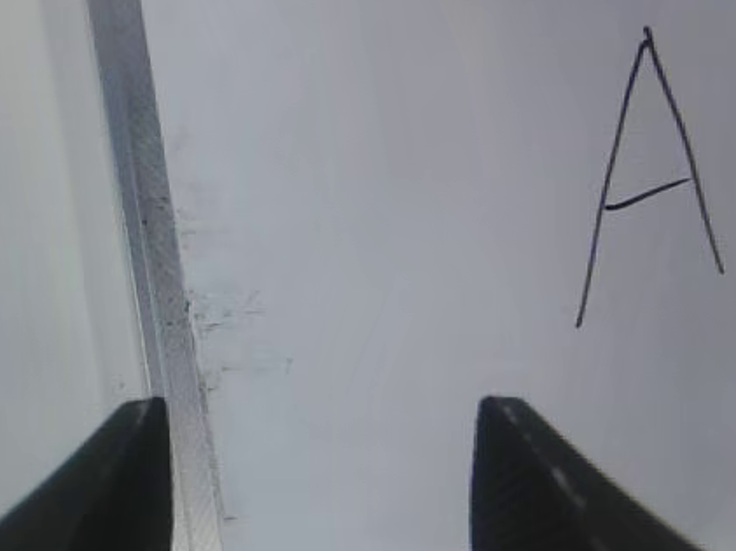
Distance from the claw tips to the angular capital letter at (649, 177) is estimated at 24.1 cm.
